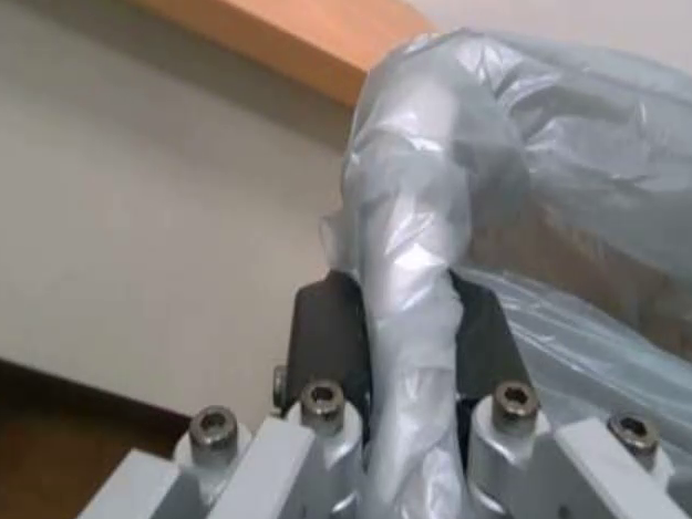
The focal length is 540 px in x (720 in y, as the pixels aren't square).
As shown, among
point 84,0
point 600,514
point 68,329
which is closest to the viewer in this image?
point 600,514

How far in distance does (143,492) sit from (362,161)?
2.79 inches

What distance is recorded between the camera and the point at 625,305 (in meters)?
0.157

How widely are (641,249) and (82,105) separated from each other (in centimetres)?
20.0

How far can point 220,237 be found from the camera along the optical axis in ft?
0.786

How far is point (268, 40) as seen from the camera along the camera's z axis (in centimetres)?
19.6

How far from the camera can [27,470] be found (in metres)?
0.457

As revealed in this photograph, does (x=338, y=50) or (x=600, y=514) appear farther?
(x=338, y=50)

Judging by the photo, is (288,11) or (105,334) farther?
(105,334)

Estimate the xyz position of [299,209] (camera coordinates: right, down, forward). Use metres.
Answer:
(-0.020, -0.016, 0.239)

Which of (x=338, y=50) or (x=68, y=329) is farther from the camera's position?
(x=68, y=329)

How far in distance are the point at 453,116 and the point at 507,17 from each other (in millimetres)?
469

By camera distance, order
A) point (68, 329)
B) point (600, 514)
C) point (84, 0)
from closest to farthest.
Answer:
1. point (600, 514)
2. point (84, 0)
3. point (68, 329)

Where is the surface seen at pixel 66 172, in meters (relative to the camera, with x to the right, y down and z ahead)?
(-0.115, -0.027, 0.222)

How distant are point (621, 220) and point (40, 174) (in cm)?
21.5

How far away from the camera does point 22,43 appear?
201 millimetres

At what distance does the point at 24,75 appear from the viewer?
8.10 inches

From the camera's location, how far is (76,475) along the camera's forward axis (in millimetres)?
472

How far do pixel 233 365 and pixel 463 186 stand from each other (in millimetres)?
173

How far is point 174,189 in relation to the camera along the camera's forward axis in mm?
229

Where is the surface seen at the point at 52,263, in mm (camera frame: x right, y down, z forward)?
(-130, 1, 237)

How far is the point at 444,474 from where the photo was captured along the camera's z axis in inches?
3.79

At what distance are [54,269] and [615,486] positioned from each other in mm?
235
